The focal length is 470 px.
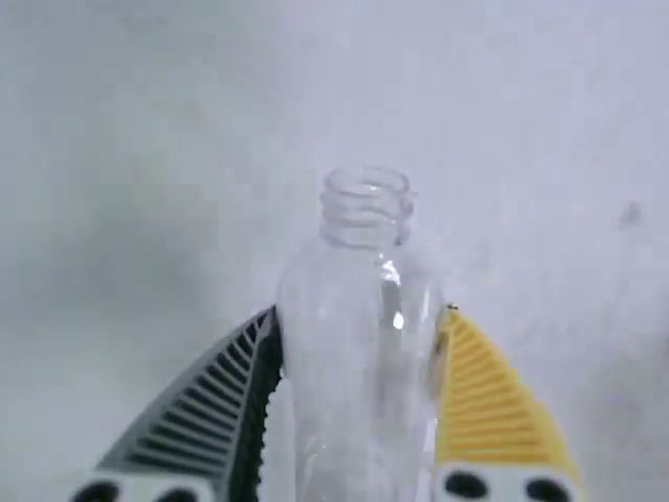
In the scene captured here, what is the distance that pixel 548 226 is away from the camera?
0.238 meters

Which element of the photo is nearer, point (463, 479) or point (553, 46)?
point (463, 479)

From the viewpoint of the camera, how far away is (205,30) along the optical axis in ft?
0.749

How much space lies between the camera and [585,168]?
23.1 centimetres

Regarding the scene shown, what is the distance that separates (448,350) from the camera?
0.378 feet

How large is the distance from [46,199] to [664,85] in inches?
12.22

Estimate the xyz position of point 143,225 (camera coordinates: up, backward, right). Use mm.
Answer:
(15, -244, -99)

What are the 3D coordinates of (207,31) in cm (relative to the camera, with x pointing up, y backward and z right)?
(10.7, -22.8, -6.2)

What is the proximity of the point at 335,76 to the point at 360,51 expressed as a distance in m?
0.016

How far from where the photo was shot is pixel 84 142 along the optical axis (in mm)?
239

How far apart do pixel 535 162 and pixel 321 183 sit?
0.106 meters

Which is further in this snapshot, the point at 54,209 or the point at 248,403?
the point at 54,209

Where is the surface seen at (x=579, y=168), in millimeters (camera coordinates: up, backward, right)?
(41, -232, 119)

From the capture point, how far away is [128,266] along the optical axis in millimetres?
248

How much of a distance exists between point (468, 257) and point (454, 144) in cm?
5.7

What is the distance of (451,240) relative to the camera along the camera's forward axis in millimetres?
240

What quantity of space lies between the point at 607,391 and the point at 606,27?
0.598 feet

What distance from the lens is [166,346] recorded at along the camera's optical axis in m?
0.254

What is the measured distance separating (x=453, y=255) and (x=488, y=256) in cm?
1.8

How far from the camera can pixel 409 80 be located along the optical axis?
8.97 inches

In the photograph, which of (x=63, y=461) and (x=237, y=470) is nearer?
(x=237, y=470)
